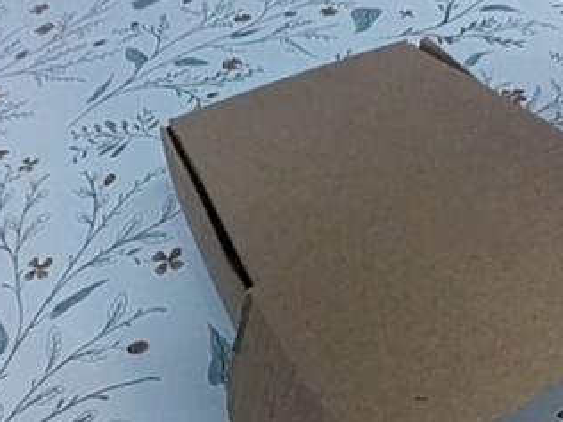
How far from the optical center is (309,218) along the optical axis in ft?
0.51

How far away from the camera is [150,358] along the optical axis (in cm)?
22.3

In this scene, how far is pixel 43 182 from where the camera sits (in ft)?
0.98

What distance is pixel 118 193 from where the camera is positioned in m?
0.28

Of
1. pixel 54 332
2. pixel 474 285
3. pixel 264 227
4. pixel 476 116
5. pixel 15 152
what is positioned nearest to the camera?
pixel 474 285

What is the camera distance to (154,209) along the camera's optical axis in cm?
27.5

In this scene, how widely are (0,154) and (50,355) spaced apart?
143 millimetres

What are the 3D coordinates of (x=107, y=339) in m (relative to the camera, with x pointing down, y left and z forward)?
(0.050, 0.069, 0.231)

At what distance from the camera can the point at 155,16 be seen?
39.9 cm

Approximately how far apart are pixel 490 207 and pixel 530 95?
182 millimetres

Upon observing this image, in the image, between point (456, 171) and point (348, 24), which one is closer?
point (456, 171)

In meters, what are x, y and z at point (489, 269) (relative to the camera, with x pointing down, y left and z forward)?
(0.013, -0.046, 0.130)

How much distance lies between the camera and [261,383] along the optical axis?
136 mm

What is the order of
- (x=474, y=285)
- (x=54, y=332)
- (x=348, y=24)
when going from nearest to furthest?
1. (x=474, y=285)
2. (x=54, y=332)
3. (x=348, y=24)

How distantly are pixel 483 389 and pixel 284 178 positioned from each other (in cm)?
8.7

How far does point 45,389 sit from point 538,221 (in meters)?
0.19

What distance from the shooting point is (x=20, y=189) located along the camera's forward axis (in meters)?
0.30

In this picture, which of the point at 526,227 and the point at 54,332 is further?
the point at 54,332

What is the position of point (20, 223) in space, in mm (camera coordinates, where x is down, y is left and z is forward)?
(6, 129, 281)

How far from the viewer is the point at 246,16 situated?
0.38m

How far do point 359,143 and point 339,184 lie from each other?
0.02 meters

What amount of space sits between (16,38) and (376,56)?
12.08 inches

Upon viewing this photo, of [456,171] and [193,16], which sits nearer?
[456,171]
